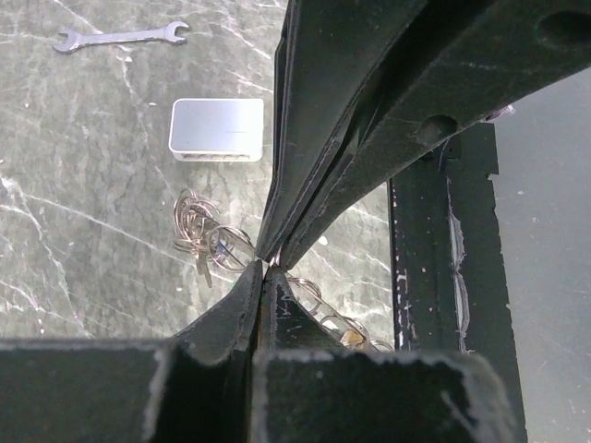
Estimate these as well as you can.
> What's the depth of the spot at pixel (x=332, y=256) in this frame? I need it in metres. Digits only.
0.430
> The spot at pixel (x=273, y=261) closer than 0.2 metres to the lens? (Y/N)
Y.
